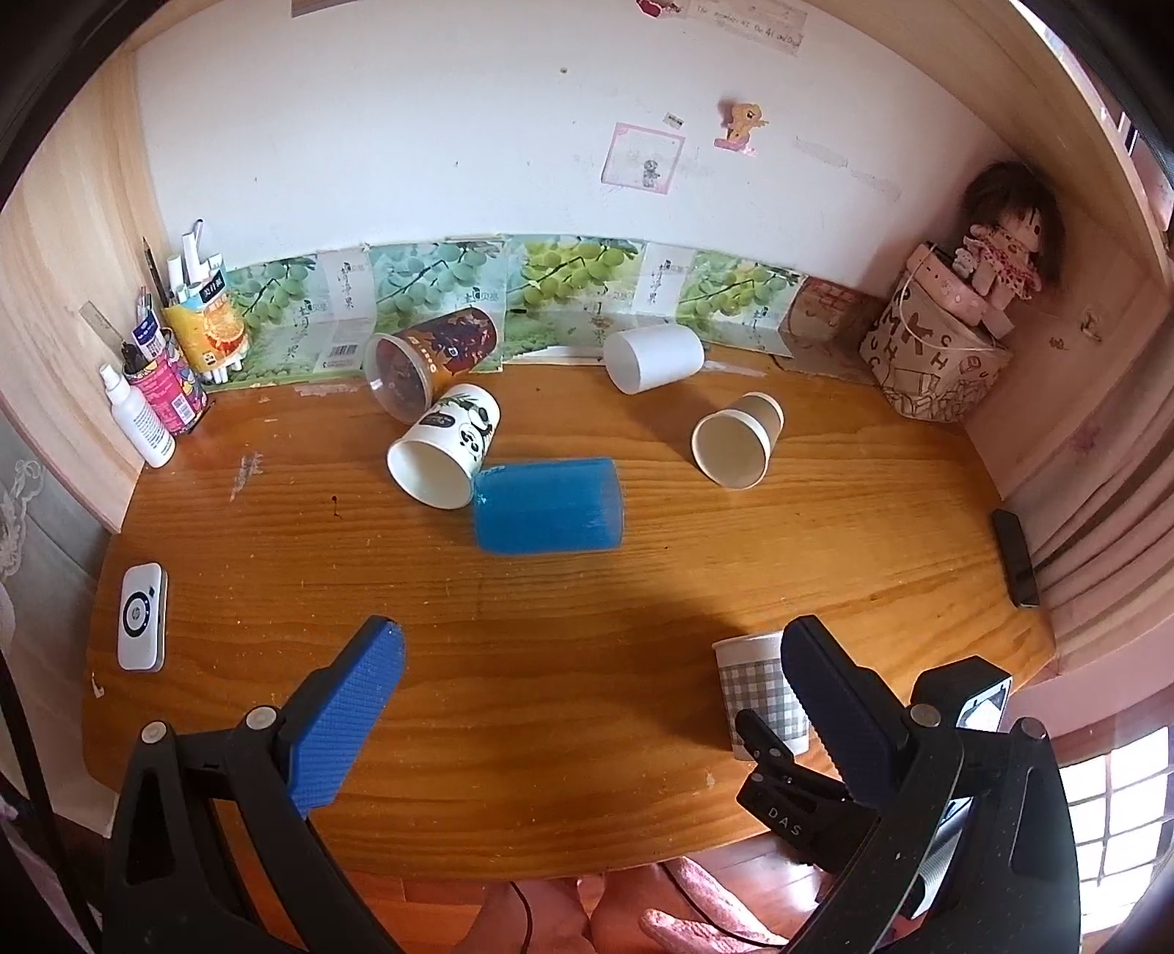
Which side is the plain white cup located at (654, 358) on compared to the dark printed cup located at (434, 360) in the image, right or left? right
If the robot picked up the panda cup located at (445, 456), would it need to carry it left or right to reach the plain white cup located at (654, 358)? right
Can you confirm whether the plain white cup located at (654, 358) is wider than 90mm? no
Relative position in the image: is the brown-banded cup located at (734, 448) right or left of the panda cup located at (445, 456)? right
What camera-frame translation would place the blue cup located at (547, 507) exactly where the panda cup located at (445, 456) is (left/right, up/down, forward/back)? 77mm to the left; 36mm up; 16mm forward
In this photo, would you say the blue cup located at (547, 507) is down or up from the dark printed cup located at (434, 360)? down
